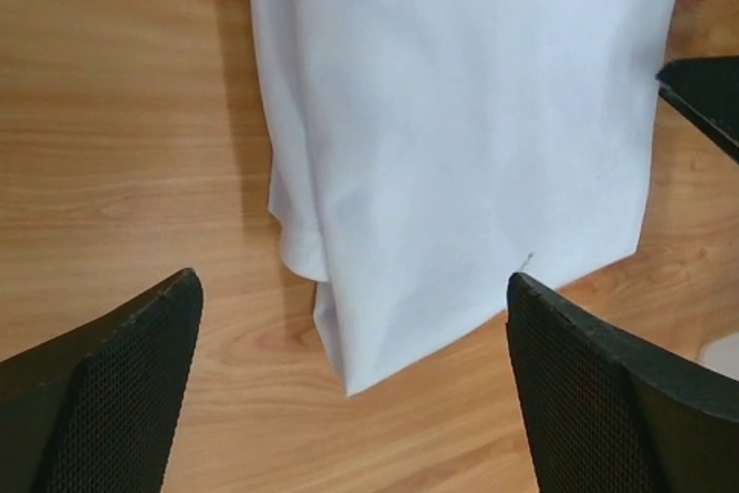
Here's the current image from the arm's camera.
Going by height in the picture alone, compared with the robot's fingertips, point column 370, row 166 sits higher.
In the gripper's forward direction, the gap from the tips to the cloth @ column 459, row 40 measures 14.2 centimeters.
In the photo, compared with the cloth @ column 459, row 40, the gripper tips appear lower.
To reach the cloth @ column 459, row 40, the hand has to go right.
